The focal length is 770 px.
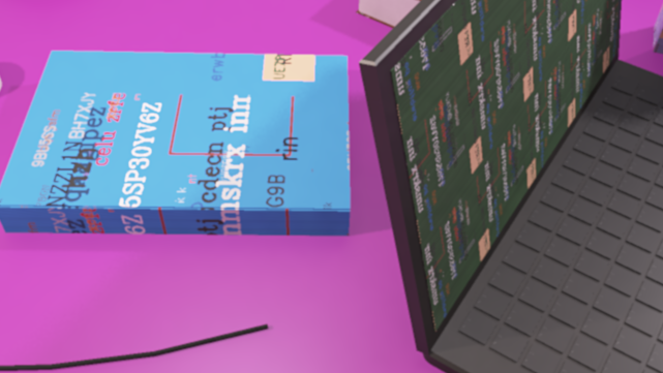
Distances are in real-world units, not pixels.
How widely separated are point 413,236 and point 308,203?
4.61 inches

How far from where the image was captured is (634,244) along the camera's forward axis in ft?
1.54

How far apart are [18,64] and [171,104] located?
149 millimetres

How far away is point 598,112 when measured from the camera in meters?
0.55

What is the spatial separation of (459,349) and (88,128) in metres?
0.28

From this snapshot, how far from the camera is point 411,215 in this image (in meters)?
0.36

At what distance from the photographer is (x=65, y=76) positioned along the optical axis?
541 mm

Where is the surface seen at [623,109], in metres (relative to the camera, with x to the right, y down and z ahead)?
(0.209, -0.056, 0.549)

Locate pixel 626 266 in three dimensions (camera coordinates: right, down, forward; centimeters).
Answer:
(17.6, 4.8, 45.7)

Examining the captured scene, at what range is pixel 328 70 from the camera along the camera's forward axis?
0.55 metres

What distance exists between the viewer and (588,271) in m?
0.46

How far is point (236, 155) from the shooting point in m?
0.49

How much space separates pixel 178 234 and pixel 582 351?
0.25 meters

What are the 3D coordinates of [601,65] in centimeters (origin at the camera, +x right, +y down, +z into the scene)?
(19.5, -8.7, 55.3)

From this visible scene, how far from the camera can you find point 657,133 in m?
0.53

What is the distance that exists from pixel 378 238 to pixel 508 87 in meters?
0.13

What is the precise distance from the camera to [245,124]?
20.20 inches
